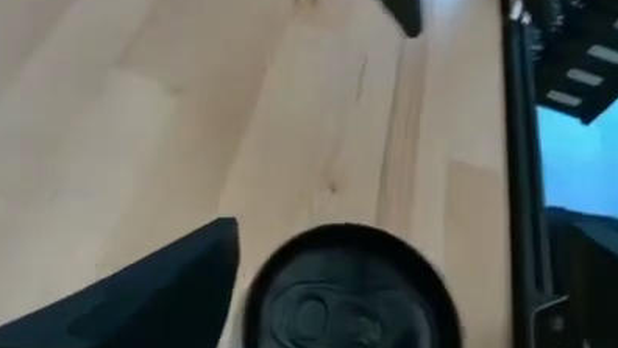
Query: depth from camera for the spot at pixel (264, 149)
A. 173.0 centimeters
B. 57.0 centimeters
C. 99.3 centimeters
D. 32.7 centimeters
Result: D
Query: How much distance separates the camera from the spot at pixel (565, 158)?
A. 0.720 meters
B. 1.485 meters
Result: B
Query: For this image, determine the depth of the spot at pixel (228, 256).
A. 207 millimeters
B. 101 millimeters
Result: B
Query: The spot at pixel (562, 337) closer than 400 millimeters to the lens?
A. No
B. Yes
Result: B
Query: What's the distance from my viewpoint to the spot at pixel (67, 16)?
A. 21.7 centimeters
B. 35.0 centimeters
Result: B
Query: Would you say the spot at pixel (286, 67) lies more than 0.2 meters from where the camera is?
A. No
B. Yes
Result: B
